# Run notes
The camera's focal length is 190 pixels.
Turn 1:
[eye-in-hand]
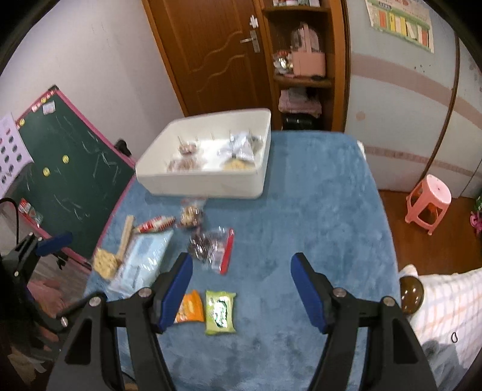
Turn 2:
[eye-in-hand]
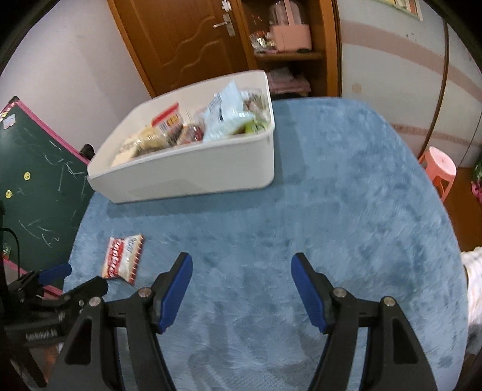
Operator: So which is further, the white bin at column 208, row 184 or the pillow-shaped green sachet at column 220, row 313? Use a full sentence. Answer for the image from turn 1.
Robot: Between the white bin at column 208, row 184 and the pillow-shaped green sachet at column 220, row 313, the more distant from the lens is the white bin.
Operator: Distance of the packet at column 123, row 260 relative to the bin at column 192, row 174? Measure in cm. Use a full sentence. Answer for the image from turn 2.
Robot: distance from the bin at column 192, row 174 to the packet at column 123, row 260 is roughly 14.3 centimetres
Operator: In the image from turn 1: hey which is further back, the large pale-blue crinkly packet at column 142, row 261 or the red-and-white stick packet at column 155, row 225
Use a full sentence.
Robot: Of the large pale-blue crinkly packet at column 142, row 261 and the red-and-white stick packet at column 155, row 225, the one farther from the camera is the red-and-white stick packet.
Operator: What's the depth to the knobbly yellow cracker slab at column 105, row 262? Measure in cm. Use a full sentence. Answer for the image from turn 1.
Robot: Looking through the camera, the knobbly yellow cracker slab at column 105, row 262 is about 31.0 centimetres away.
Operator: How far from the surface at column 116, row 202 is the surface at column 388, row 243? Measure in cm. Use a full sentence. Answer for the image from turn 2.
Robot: The surface at column 388, row 243 and the surface at column 116, row 202 sit about 41.0 centimetres from each other.
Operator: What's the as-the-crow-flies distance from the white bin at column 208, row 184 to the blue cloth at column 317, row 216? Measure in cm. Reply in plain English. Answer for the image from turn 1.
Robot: Straight-line distance, the white bin at column 208, row 184 to the blue cloth at column 317, row 216: 21.7 centimetres.
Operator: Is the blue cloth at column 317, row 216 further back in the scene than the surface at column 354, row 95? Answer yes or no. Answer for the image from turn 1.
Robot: No.
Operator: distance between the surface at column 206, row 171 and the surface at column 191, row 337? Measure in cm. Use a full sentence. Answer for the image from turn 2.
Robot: The surface at column 206, row 171 and the surface at column 191, row 337 are 18.0 centimetres apart.
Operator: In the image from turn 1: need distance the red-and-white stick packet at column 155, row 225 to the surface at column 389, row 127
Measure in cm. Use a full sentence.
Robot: The vector from the red-and-white stick packet at column 155, row 225 to the surface at column 389, row 127 has a length of 114.3 centimetres.
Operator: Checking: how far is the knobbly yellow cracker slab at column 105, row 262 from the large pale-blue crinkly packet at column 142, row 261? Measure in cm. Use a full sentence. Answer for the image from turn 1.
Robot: The estimated distance from the large pale-blue crinkly packet at column 142, row 261 to the knobbly yellow cracker slab at column 105, row 262 is 13.1 centimetres.
